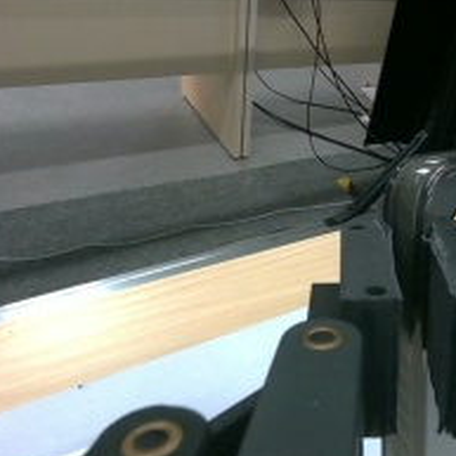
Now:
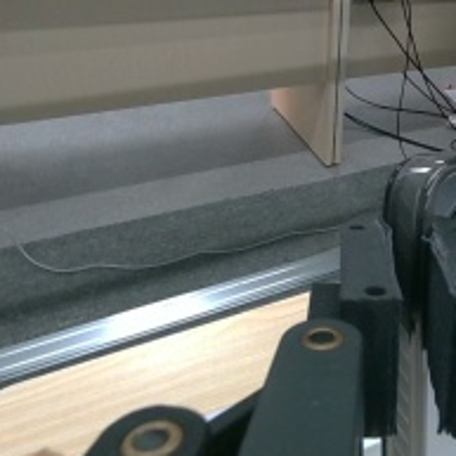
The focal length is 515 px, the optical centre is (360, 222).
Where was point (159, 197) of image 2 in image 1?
[48, 185]
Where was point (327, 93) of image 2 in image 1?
[234, 83]
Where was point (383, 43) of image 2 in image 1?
[293, 36]
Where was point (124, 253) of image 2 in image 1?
[1, 245]
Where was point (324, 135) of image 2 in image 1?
[232, 127]
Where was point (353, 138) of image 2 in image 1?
[263, 131]
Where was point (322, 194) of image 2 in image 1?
[227, 187]
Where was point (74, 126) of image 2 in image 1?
out of view
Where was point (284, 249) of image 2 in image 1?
[182, 242]
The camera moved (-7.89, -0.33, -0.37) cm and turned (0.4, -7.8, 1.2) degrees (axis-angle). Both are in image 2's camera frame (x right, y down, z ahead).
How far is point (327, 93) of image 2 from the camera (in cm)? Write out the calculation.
In image 1: (234, 83)
Lens distortion: small
Without the rotation = (234, 83) rotated by (-0.4, 7.8, -1.2) degrees = (304, 92)
Disparity in x = 304 - 327 = -23 px
Pixels from centre = 304 - 360 = -56 px
Depth = (focal length * move right - pixels from centre * move ahead) / disparity = (515 * (-7.89) - (-56) * (-0.37)) / (-23) = (-4063.35 - 20.72) / (-23) = -4084.07 / (-23) = 177.6 cm
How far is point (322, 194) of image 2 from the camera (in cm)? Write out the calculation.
In image 1: (227, 187)
Lens distortion: small
Without the rotation = (227, 187) rotated by (-0.4, 7.8, -1.2) degrees = (299, 193)
Disparity in x = 299 - 322 = -23 px
Pixels from centre = 299 - 360 = -61 px
Depth = (focal length * move right - pixels from centre * move ahead) / disparity = (515 * (-7.89) - (-61) * (-0.37)) / (-23) = (-4063.35 - 22.57) / (-23) = -4085.92 / (-23) = 177.6 cm
